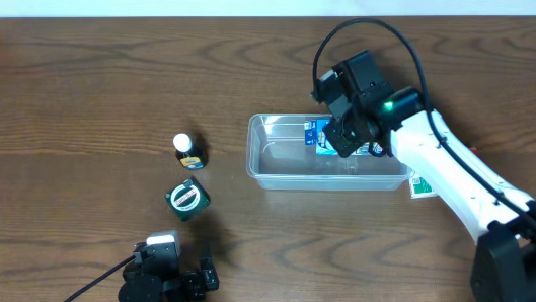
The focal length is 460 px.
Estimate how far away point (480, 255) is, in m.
0.47
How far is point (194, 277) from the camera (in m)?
0.71
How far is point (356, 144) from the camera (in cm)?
76.8
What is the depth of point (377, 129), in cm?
59.6
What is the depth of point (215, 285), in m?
0.76
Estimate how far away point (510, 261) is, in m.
0.45
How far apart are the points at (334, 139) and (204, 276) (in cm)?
30.6
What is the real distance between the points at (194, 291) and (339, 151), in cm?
32.4
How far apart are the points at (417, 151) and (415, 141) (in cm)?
1.2
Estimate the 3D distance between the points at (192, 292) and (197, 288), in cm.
1.3
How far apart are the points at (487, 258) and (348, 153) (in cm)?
35.1
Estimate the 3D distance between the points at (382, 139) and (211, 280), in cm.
36.0
